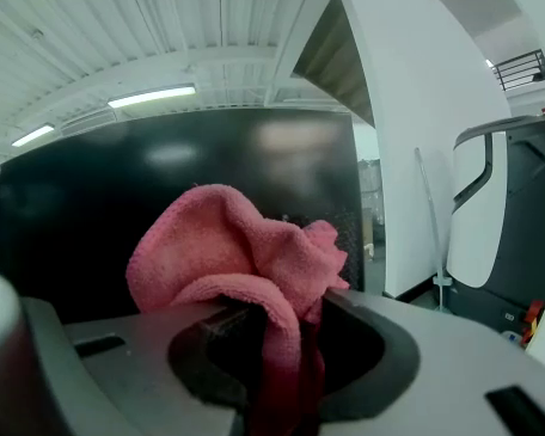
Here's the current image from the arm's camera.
Input: Report the depth value at the pink cloth at (231, 245). No need to be exact. Reply in plain English.
Output: The depth is 0.1 meters.
Input: What depth would a depth sensor at the camera report for the spot at (422, 294)? No need to be exact. Reply in plain English.
Output: The depth is 1.0 meters.
Input: Between the spot at (377, 171) and the pink cloth at (231, 245), what's the distance? No need to be exact. Reply in plain English.
Output: Around 2.4 meters.
Input: I'd like to know the distance between the spot at (421, 261) and the spot at (270, 79). No need to be exact. Reply in plain English.
Output: Looks like 2.7 meters.
